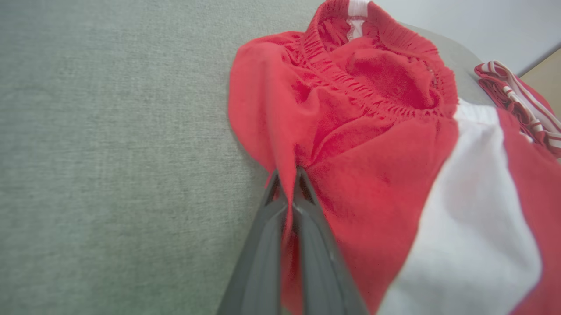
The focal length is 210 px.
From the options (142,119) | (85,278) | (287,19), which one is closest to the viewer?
(85,278)

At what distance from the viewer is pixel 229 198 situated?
4.29 inches

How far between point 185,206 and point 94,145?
0.173 ft

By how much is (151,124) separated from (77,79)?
4.9cm

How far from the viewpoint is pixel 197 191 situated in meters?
0.105

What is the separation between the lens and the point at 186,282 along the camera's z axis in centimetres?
9.0

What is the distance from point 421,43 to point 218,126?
0.174 m

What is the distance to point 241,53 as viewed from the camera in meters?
0.149

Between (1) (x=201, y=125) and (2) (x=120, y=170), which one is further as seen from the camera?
(1) (x=201, y=125)

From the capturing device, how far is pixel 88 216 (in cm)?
8.6

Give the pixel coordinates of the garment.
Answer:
(372,175)

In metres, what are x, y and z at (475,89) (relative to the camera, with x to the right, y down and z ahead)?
(0.287, -0.114, 0.299)

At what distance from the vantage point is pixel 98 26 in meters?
0.130

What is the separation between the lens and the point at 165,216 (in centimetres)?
9.6

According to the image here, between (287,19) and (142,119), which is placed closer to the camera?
(142,119)

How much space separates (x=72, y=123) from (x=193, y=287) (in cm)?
9.8

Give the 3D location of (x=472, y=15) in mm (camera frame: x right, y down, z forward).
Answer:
(568, -449, 590)

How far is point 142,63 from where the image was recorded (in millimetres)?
126
